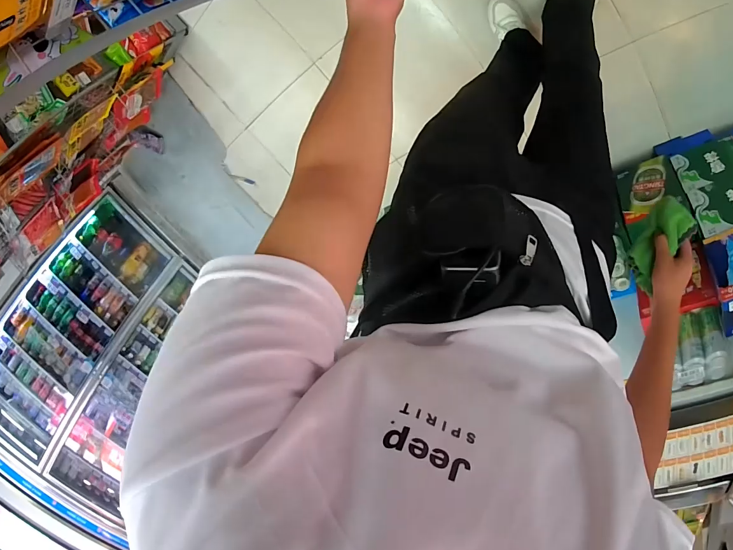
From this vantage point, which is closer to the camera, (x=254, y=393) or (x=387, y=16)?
(x=254, y=393)

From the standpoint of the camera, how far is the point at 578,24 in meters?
0.698

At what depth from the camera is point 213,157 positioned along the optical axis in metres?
1.794

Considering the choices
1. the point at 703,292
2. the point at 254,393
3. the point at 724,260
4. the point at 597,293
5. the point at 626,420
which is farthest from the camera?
the point at 703,292

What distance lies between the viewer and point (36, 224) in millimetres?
1066

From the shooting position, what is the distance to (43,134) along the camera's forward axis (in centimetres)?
84.8

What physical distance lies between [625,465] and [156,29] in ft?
5.623

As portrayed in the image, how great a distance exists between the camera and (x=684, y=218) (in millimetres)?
438

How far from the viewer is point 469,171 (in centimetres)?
47.3

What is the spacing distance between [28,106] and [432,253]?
4.940 ft

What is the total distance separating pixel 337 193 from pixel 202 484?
8.83 inches

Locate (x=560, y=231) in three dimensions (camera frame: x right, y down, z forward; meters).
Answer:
(0.227, -0.048, 0.416)

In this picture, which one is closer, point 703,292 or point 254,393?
point 254,393

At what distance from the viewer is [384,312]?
428mm

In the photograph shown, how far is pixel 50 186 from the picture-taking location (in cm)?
115.0

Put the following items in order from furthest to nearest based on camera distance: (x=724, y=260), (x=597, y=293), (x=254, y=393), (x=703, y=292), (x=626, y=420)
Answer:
(x=703, y=292) > (x=724, y=260) > (x=597, y=293) > (x=626, y=420) > (x=254, y=393)

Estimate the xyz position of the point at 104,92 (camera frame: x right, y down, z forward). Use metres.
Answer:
(-0.937, -0.621, 1.041)

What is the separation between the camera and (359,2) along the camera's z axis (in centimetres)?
38.9

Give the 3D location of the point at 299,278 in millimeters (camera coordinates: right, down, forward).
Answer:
(-42, 2, 245)

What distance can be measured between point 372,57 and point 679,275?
505 mm

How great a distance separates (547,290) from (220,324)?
29.4cm

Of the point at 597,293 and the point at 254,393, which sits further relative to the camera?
the point at 597,293

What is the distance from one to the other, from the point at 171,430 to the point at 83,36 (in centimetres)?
39.2
